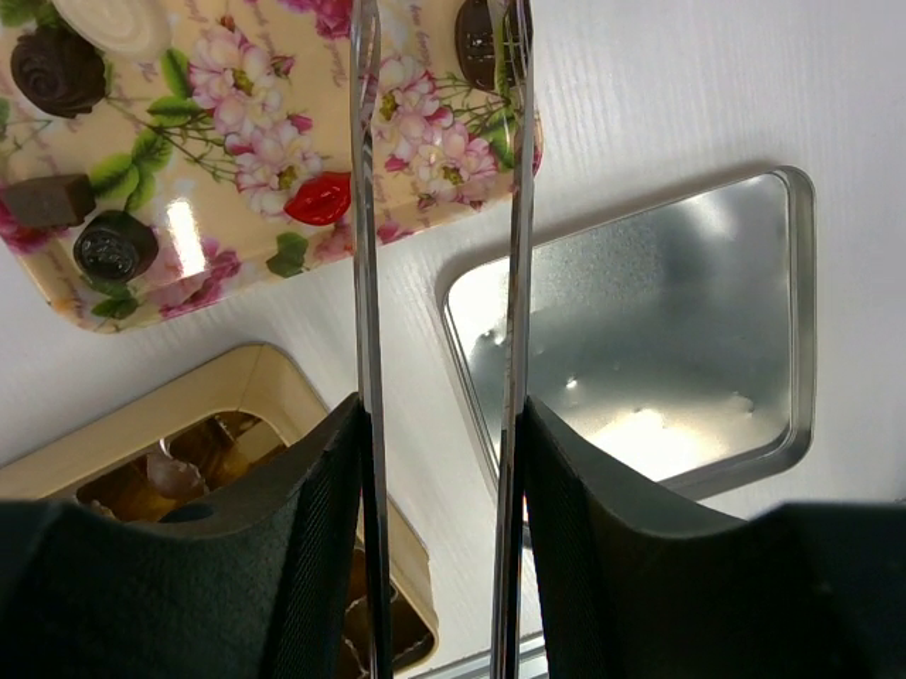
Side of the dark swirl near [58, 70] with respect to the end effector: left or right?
left
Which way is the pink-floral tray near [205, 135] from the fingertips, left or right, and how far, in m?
left 0.093 metres
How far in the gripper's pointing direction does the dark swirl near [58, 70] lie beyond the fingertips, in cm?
11.1 centimetres
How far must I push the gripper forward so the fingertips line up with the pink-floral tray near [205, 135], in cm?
12.1 centimetres
